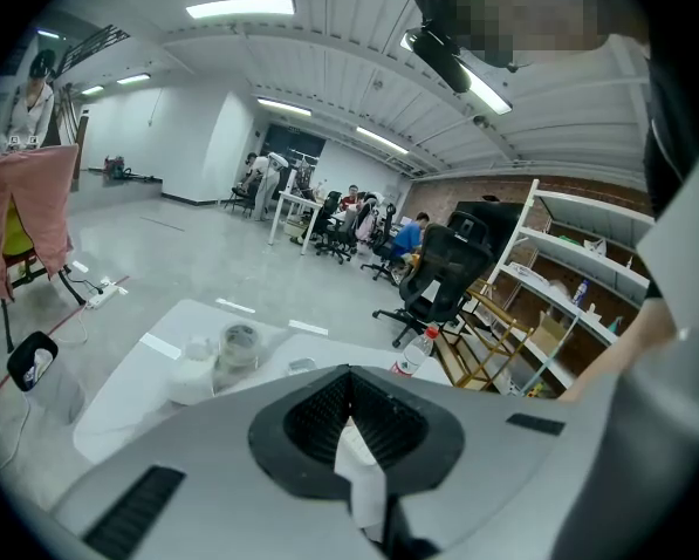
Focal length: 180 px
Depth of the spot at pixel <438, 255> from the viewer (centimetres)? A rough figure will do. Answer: 122
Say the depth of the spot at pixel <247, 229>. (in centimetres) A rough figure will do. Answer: 265
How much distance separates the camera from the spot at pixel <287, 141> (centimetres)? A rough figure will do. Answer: 405
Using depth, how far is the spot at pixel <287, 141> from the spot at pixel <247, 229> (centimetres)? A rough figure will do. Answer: 335
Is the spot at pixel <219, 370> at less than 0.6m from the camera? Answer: yes
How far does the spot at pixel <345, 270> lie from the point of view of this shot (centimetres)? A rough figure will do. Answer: 269
